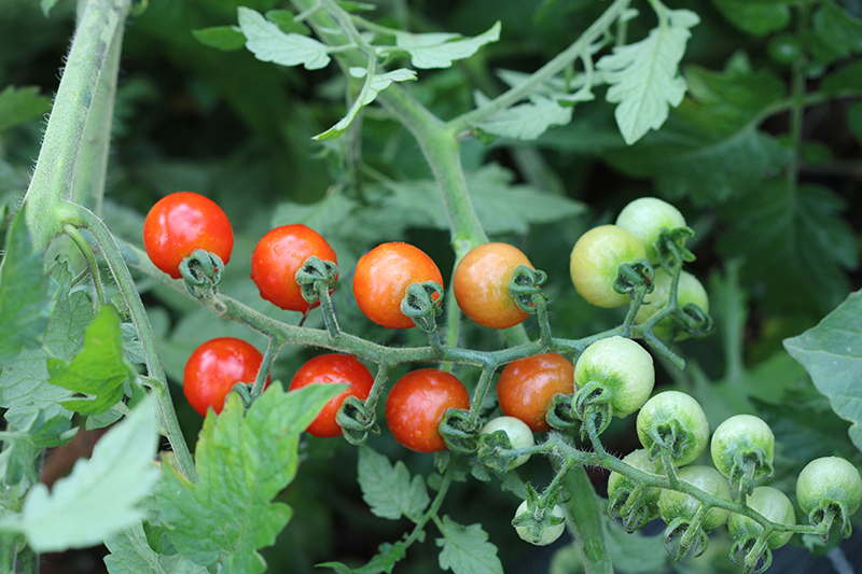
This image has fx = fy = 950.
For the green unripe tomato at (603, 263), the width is 23 millimeters.
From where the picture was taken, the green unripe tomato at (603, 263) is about 264 millimeters away.
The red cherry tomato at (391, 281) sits 252 millimeters from the camera.
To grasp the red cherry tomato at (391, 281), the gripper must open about 23 millimeters.
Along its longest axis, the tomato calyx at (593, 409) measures 16 millimeters.
